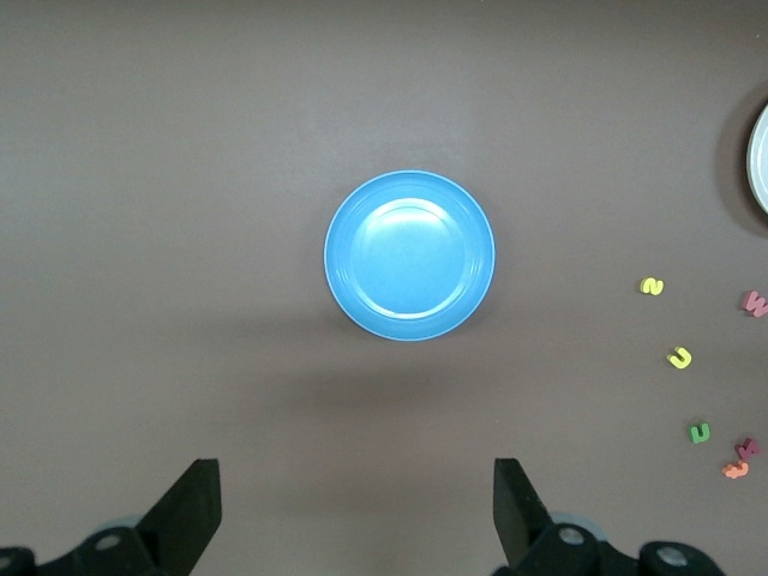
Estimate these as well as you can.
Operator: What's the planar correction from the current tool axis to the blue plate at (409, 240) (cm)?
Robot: 3.6 cm to the right and 9.0 cm up.
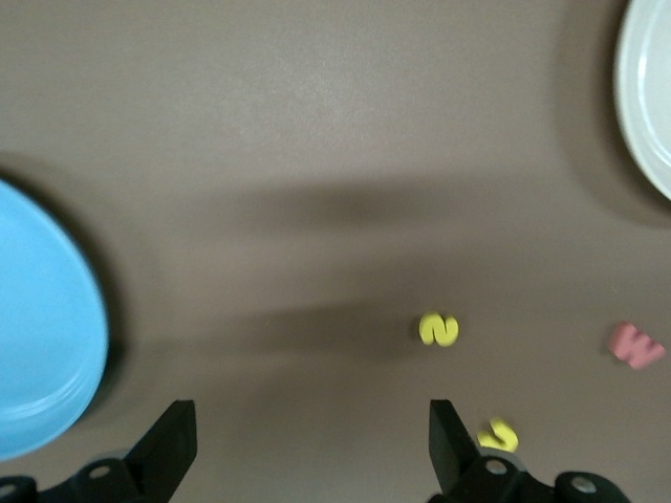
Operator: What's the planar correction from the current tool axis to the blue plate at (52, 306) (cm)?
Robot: 17.1 cm to the left and 2.2 cm up.
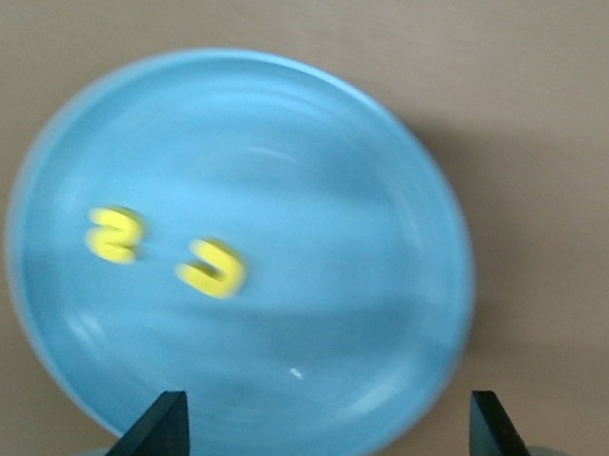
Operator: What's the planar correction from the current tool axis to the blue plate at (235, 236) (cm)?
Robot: 4.6 cm to the left and 5.0 cm up.
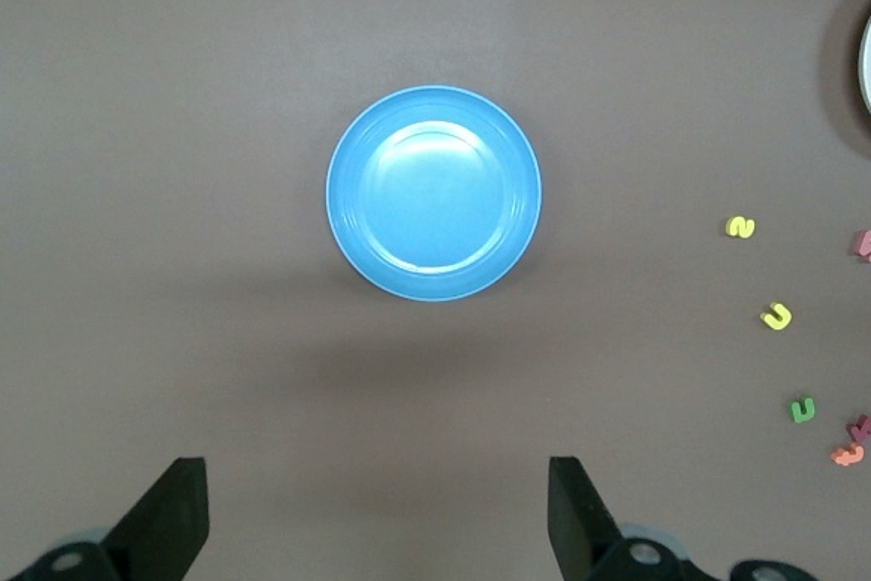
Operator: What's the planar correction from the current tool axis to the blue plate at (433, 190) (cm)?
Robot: 2.6 cm to the right and 8.4 cm up.
